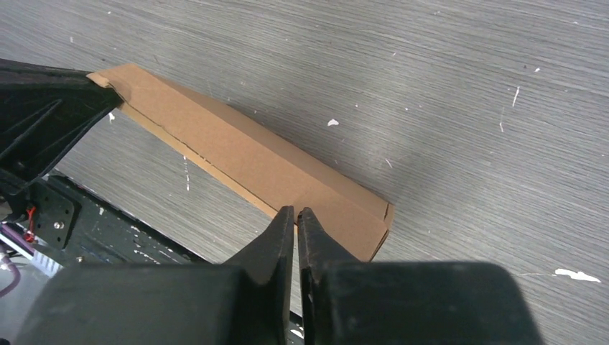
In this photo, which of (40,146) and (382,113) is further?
(382,113)

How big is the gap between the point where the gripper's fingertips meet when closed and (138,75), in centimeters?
15.0

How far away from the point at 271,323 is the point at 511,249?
272 mm

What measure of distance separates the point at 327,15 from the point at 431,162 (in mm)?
170

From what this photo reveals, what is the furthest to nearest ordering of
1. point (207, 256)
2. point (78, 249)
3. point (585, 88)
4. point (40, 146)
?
point (78, 249) > point (207, 256) > point (585, 88) > point (40, 146)

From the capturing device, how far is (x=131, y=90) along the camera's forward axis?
20.2cm

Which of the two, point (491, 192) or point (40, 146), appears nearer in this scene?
point (40, 146)

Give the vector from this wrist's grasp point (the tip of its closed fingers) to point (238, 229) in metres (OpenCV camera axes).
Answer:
(-0.064, 0.039, 0.184)

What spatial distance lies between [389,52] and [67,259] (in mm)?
465

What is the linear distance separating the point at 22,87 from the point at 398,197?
0.272 m

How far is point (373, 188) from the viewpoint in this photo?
289 millimetres

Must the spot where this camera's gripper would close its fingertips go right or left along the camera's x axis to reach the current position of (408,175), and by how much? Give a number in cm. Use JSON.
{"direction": "right", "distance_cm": 10.0}

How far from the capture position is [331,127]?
299 mm

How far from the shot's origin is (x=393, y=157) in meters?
0.283

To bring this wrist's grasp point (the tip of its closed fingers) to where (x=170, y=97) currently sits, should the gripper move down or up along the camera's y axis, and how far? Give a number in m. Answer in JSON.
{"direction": "up", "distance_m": 0.069}

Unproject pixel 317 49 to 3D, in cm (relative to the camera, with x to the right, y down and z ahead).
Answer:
(1.7, -12.3, 30.1)

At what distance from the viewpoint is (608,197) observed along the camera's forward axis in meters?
0.236

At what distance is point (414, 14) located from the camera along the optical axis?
27.4 cm

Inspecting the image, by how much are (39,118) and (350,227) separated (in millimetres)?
186

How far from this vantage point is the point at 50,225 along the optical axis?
0.407m

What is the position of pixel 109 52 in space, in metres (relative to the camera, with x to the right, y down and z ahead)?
(-0.237, -0.153, 0.380)

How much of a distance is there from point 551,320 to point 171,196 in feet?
1.247

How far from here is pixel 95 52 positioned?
387 millimetres

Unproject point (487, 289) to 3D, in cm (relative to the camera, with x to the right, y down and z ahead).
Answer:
(2.0, 1.2, 3.2)

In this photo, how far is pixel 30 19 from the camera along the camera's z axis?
420 millimetres

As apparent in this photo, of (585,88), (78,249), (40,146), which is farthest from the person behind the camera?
(78,249)

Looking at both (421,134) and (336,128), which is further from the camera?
(336,128)
